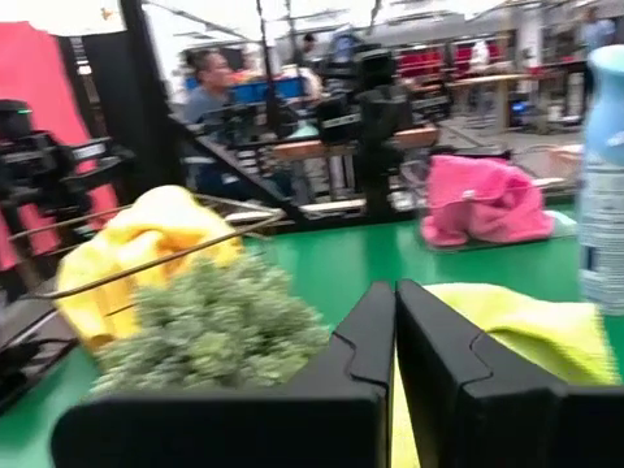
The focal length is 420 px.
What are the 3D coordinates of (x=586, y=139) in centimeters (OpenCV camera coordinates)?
(25.5, -8.8, 36.7)

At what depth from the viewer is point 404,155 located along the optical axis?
0.703 m

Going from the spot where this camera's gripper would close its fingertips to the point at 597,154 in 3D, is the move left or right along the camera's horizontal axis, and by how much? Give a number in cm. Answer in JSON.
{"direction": "right", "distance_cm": 23.7}

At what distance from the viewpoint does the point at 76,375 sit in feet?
1.532

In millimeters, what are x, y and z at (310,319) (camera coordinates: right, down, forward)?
(-1, 57, 281)

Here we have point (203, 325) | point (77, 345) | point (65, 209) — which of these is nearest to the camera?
point (203, 325)

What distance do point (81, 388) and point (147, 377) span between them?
26.0cm

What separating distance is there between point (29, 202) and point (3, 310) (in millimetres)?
2722

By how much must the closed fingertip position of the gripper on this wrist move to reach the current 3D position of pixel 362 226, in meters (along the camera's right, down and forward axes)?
(0.076, -0.032, 0.684)

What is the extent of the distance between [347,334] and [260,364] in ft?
0.581

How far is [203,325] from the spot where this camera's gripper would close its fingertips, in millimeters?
159

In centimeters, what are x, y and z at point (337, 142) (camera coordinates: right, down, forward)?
(3.6, -12.6, 58.0)

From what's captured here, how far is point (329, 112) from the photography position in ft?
1.874

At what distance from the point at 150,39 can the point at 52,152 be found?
0.937 ft

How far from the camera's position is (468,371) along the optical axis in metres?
0.059

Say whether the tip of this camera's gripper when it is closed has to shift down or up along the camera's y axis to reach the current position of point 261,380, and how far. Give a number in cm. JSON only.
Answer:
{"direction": "down", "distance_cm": 6.1}

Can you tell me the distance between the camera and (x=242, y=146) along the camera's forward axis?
2.635 m

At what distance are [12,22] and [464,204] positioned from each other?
12.618 feet

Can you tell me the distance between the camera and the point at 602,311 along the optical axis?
1.302ft

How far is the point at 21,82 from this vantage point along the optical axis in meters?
3.184

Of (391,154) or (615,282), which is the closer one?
(615,282)

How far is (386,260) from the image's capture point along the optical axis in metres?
0.621

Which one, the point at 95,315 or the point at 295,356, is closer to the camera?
the point at 295,356

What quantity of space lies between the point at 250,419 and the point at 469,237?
64.4 cm

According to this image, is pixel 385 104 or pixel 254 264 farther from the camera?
pixel 385 104

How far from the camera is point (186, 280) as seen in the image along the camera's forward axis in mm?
278

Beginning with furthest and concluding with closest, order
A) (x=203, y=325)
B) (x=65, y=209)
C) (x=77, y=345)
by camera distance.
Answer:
(x=65, y=209) → (x=77, y=345) → (x=203, y=325)
